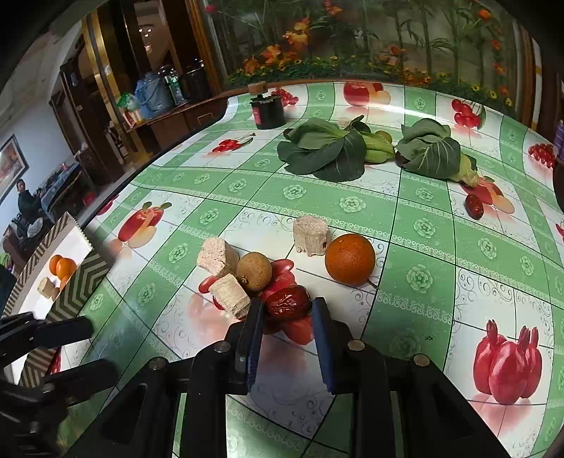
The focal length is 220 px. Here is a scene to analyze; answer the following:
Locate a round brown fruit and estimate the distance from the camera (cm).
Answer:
(255, 271), 13.4 cm

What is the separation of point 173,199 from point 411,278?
273mm

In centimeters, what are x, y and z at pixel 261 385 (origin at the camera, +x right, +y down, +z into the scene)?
(-1.3, 7.7, 10.7)

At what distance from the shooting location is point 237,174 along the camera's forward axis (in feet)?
0.834

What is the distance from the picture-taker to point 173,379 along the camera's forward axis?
0.064m

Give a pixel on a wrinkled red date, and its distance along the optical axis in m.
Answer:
(287, 305), 0.118 m

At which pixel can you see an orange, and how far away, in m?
(350,259), 0.119 m

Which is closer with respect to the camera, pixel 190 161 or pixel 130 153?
pixel 190 161

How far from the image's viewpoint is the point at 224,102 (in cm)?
110.9

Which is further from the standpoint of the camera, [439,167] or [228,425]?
[439,167]

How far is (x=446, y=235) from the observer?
0.480ft

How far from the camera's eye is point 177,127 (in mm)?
1167

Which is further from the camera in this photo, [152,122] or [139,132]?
[139,132]

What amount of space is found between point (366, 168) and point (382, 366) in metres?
0.217

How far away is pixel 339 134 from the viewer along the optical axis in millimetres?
220

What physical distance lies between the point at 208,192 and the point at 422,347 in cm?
25.6

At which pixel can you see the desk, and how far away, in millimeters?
(423, 282), 127 millimeters

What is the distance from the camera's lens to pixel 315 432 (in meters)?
0.084

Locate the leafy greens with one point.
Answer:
(324, 152)

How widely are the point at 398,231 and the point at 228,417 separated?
178mm

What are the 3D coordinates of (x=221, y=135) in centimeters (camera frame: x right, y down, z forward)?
(-12.5, -23.1, 38.1)

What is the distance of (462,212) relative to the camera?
158 mm
